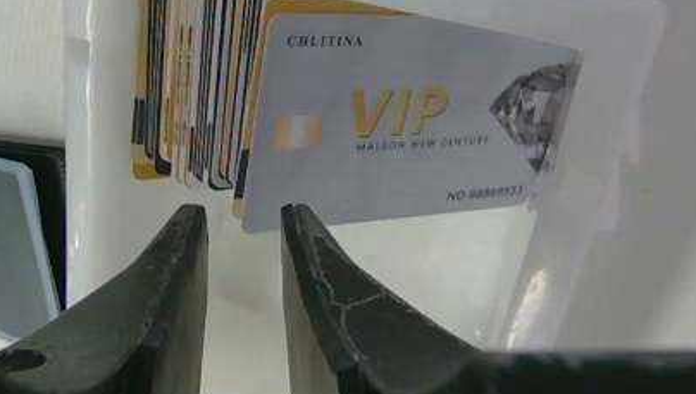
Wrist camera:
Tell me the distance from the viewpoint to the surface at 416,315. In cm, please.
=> 9.3
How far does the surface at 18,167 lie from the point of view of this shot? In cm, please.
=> 27.6
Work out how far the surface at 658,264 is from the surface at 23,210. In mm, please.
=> 225
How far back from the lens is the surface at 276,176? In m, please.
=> 0.160
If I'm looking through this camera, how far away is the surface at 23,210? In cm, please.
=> 28.5
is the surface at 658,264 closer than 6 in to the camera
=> no
